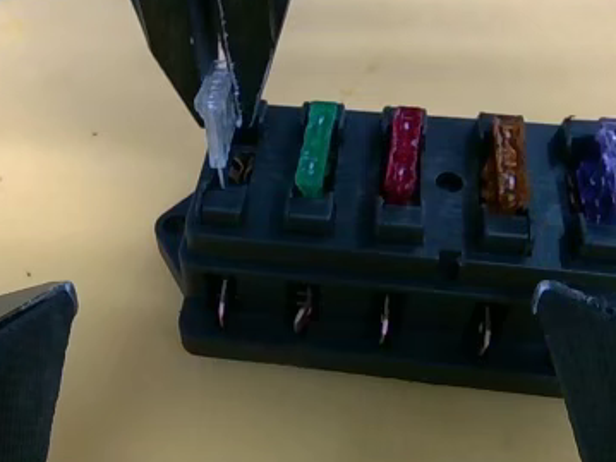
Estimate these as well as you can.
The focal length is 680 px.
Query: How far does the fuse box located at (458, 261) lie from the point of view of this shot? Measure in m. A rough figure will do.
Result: 0.11 m
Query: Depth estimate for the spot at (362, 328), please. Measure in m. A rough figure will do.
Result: 0.12 m
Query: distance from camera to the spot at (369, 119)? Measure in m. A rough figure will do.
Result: 0.13 m
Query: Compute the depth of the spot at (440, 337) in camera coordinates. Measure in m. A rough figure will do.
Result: 0.12 m
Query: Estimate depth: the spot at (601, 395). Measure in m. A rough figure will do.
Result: 0.09 m
